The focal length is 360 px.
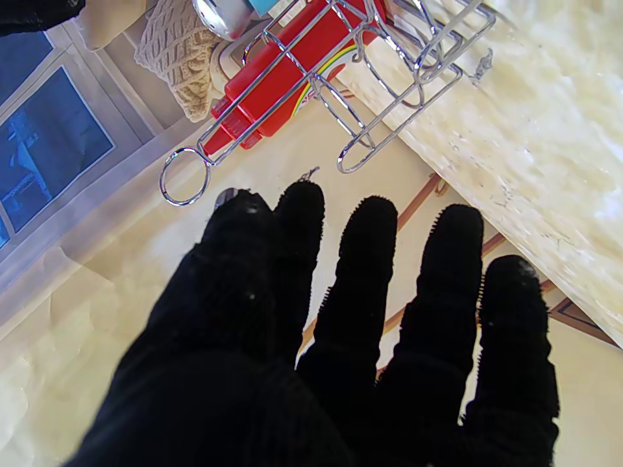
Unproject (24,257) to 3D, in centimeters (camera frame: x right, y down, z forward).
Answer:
(-44.6, 3.7, 53.8)

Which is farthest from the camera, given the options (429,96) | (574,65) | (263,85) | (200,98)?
(200,98)

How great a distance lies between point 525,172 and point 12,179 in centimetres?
74.9

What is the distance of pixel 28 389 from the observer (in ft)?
1.562

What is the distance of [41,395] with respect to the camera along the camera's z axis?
469 millimetres

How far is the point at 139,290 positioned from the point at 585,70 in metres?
0.504

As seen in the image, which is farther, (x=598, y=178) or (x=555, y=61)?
(x=598, y=178)

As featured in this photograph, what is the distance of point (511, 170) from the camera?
25.9 centimetres

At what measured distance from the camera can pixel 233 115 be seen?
0.810 feet

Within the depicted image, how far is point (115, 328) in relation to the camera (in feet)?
1.548

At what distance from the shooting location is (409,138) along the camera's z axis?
0.398 meters

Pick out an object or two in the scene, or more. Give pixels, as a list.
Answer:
- rack (347, 97)

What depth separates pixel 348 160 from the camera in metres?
0.484

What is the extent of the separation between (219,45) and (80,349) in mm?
489

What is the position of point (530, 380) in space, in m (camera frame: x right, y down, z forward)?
(0.066, 0.044, 0.106)

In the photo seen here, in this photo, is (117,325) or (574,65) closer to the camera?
(574,65)

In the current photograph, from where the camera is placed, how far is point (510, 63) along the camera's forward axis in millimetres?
178

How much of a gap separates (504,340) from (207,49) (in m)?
0.588
